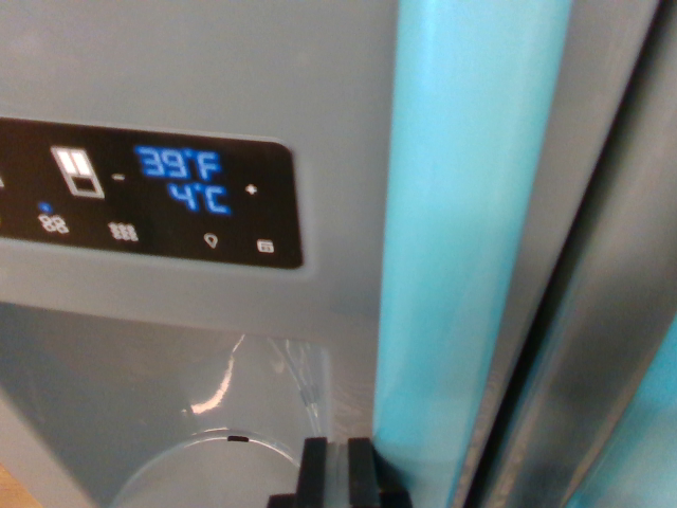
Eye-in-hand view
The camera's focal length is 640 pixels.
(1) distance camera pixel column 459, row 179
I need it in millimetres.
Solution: About 107 millimeters.
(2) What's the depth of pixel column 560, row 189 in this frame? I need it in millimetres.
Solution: About 121 millimeters.
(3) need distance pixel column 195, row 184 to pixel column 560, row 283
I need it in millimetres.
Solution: About 80 millimeters.
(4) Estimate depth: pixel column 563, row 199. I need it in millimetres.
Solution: About 122 millimeters.
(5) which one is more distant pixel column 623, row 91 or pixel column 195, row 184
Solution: Pixel column 195, row 184.
